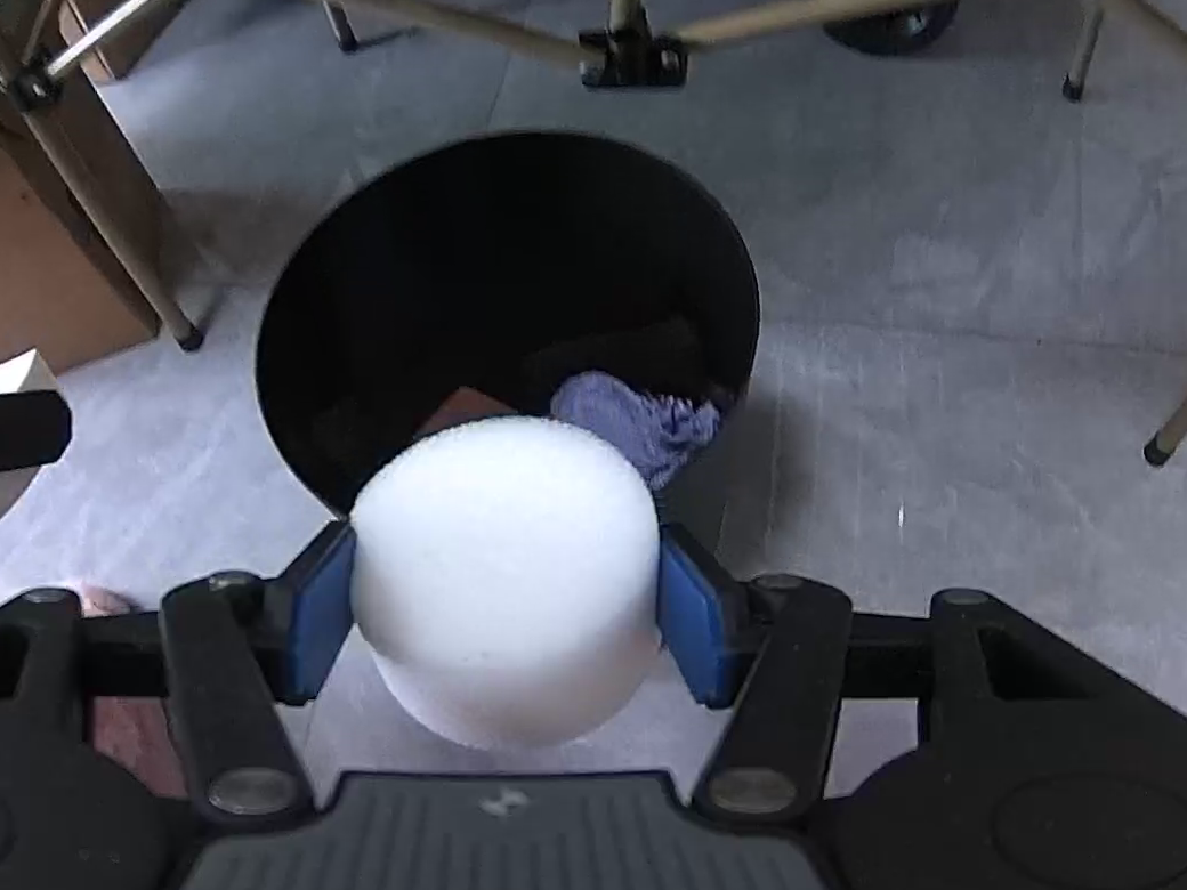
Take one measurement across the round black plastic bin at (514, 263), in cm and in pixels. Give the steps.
Actual size ≈ 22.1 cm
Edge pixels: (255, 368), (740, 235)
Size in the image = √((740 − 255)² + (368 − 235)²) = 503 px
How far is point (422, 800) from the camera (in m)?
0.06
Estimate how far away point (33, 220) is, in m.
0.60
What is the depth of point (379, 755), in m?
0.51
